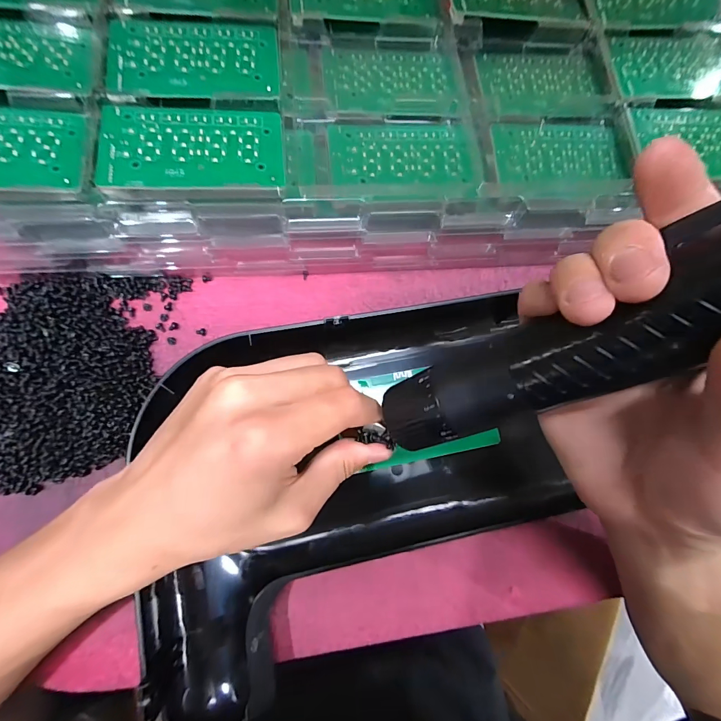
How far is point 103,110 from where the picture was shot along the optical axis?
227 mm

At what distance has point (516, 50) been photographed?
290mm

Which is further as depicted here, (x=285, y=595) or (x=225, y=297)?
(x=225, y=297)

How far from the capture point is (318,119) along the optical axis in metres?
0.26

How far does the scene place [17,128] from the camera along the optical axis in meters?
0.22

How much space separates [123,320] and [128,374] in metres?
0.04

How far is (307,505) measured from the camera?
17.0 centimetres

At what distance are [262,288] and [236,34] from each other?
6.65 inches

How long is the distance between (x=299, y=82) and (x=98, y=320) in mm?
213

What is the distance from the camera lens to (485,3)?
0.915 ft

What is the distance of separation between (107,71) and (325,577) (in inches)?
13.70

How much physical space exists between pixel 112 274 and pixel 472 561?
1.013 feet

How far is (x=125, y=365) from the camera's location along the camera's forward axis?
0.24 metres

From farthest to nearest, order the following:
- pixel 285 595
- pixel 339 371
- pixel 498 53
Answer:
pixel 498 53 → pixel 285 595 → pixel 339 371

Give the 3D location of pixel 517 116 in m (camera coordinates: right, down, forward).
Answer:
(0.115, -0.178, 0.273)

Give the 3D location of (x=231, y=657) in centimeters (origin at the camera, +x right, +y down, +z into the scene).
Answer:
(-7.3, 16.8, 21.1)

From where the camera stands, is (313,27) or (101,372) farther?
(313,27)

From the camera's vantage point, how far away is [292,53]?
0.875 ft

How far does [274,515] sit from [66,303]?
20.5 centimetres

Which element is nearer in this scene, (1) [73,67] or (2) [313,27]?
(1) [73,67]

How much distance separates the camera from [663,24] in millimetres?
295

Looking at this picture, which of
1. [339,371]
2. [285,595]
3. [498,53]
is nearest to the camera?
[339,371]

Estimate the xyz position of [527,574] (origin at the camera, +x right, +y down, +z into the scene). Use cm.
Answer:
(11.1, 14.2, 24.8)
